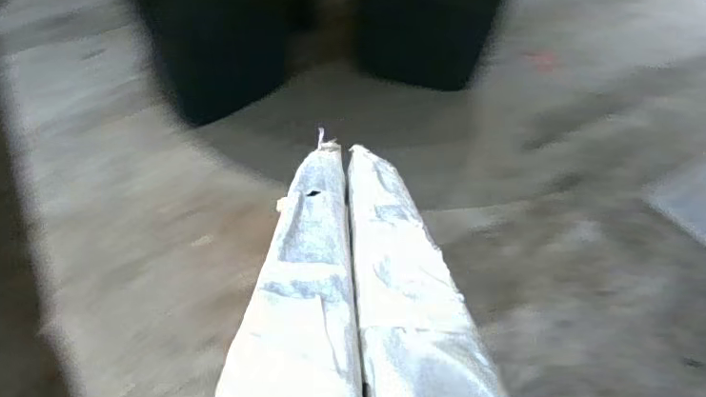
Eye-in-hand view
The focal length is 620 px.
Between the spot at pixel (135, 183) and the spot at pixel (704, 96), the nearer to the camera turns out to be the spot at pixel (135, 183).
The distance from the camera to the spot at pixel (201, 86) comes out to 105.5 centimetres.
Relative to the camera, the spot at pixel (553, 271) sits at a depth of 92.0 centimetres.
